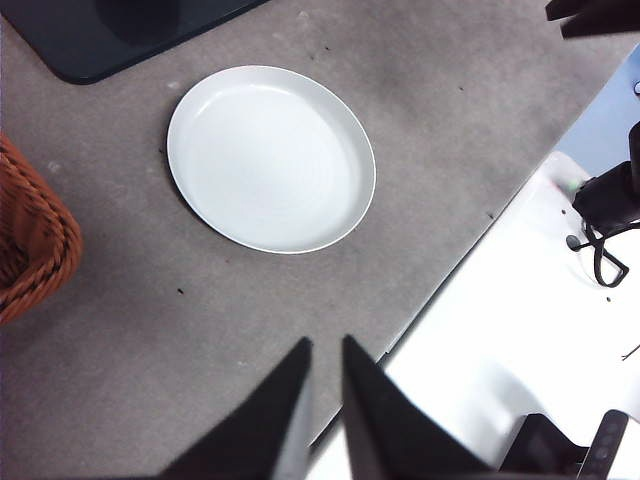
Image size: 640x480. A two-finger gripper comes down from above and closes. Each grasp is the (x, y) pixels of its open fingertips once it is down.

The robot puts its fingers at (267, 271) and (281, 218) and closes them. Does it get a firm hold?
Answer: Yes

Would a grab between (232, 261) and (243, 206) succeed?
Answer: Yes

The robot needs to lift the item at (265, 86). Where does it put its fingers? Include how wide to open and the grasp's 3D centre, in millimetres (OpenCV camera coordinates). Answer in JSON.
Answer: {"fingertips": [[214, 248], [238, 190]], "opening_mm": 57, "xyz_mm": [-84, -19, 381]}

